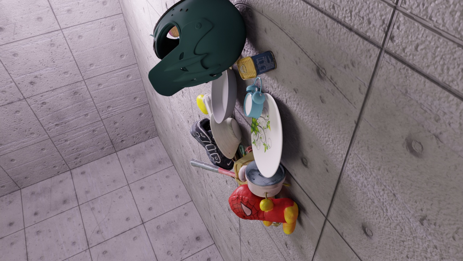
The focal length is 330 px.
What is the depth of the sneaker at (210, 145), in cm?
135.4
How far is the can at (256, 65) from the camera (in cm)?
82.5
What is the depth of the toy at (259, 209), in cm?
101.3
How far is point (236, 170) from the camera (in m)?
1.084
